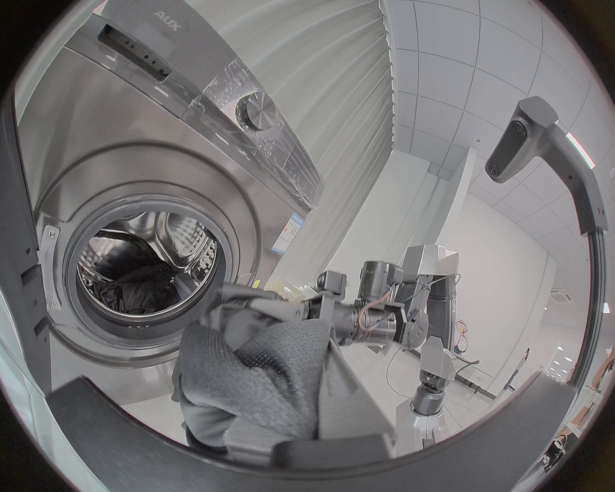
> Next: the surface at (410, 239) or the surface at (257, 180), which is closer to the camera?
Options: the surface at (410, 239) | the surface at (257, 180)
the surface at (257, 180)
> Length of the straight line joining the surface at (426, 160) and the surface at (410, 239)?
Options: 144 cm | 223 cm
144 cm
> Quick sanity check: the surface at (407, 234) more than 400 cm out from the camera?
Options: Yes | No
No
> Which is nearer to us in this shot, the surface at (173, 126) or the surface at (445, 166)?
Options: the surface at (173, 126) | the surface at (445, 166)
the surface at (173, 126)
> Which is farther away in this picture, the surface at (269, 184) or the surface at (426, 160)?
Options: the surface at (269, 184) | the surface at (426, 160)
the surface at (426, 160)
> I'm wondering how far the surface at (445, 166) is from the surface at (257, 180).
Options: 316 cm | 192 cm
316 cm
